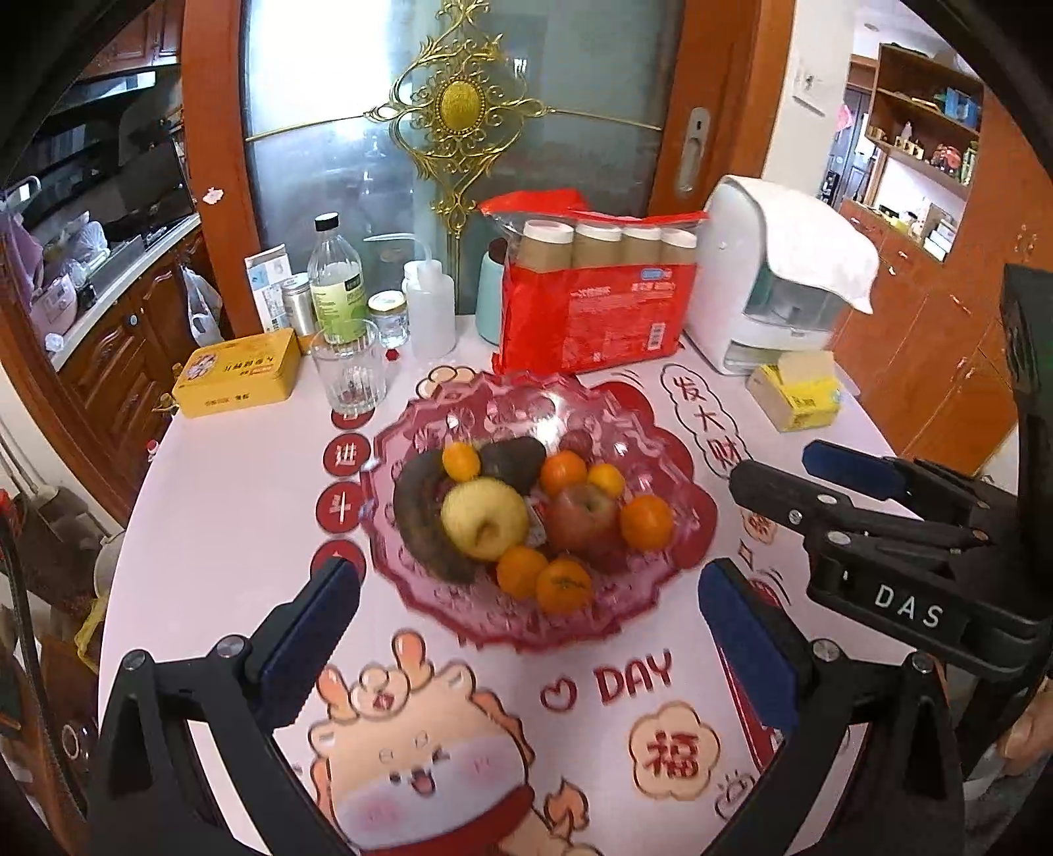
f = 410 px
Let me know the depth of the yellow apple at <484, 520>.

30.7 centimetres

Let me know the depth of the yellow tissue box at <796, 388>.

47.6 centimetres

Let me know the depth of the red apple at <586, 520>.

31.1 centimetres

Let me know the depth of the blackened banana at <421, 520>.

29.8 centimetres

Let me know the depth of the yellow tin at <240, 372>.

41.7 centimetres

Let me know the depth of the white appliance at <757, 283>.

42.9 centimetres

